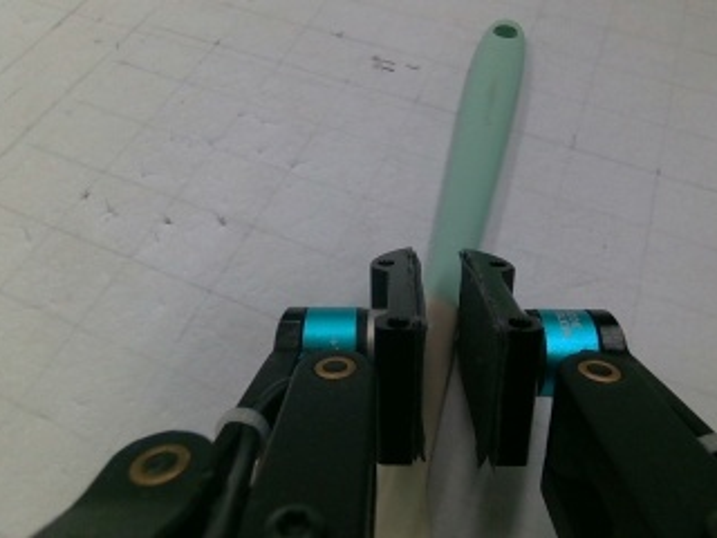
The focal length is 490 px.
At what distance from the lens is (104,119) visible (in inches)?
5.91

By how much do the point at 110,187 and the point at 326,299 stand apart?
70mm

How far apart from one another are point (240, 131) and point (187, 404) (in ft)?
0.261

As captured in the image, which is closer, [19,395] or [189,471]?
[189,471]

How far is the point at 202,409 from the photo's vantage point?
0.351ft

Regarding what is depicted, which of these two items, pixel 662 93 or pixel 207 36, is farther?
pixel 207 36

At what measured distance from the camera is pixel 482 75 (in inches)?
5.90

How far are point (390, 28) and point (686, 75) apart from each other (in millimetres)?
98

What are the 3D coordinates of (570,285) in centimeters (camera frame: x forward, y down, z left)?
(11.6, 0.4, -5.2)

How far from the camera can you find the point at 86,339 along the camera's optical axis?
4.57 inches

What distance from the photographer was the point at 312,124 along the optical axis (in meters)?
0.145

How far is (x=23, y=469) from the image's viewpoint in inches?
4.06

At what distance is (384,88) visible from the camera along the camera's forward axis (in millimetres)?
151

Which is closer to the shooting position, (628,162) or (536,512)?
(536,512)

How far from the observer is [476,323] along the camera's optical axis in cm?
8.3

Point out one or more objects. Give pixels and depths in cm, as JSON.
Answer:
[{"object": "handle", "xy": [482, 124], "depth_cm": 14.0}]

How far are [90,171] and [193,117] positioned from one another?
32 millimetres

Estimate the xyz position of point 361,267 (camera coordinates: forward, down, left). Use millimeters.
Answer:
(121, 0, -1)
